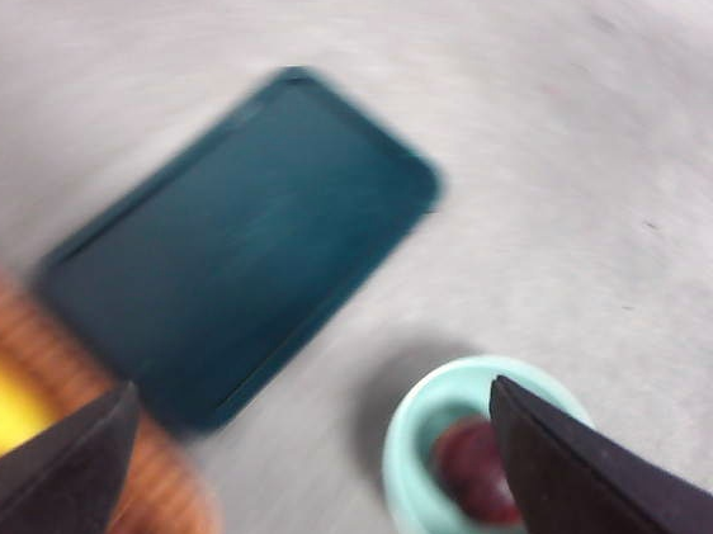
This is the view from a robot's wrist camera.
Gripper-frame vertical error to the plum located at column 466, row 462? No need to be exact. Reply in plain English. Answer: From the hand camera's perspective, the plum located at column 466, row 462 is offset from the gripper centerline by 14 cm down.
Gripper-frame vertical error to the wicker basket located at column 164, row 516? No need to be exact. Reply in plain English. Answer: From the hand camera's perspective, the wicker basket located at column 164, row 516 is offset from the gripper centerline by 16 cm down.
For the next grasp on the teal bowl located at column 454, row 390, shift left or shift right? Reply in plain English. Answer: To center on the teal bowl located at column 454, row 390, the arm must translate right.
Teleop check — nudging the hand 10 cm forward, would it still be short of the plum located at column 466, row 462? Return a boolean. Answer: True
What's the along-axis gap between the gripper tips and the wicker basket located at column 164, row 516? No need to be exact. Reply in plain English. Answer: The axial distance from the jaws to the wicker basket located at column 164, row 516 is 13 cm.
In this wrist-cam shot, is the plum located at column 466, row 462 right of the fingers? Return a boolean. Answer: True
how far sideways is the wicker basket located at column 164, row 516 from the tool tip
No need to be exact. Reply in plain English. Answer: I need to move sideways to line up with the wicker basket located at column 164, row 516, and the move is 8 cm left.
